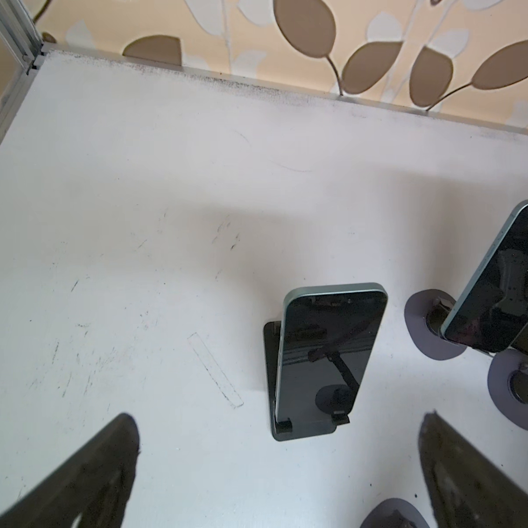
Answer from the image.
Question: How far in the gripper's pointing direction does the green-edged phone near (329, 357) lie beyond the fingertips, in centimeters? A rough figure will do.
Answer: Measured along the approach axis, the fingertips are short of the green-edged phone near (329, 357) by 11 centimeters.

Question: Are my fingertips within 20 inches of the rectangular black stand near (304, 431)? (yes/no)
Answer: Yes

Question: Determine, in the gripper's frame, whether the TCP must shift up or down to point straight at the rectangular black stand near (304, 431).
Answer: In the tool frame, pointing straight at the rectangular black stand near (304, 431) requires the gripper to move down.

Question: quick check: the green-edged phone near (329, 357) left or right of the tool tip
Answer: With respect to the fingers, the green-edged phone near (329, 357) is located on the right.

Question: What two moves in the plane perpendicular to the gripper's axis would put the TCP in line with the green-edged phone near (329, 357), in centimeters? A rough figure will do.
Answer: The sideways and vertical offset from the gripper's axis to the green-edged phone near (329, 357) is 4 centimeters to the right and 8 centimeters down.

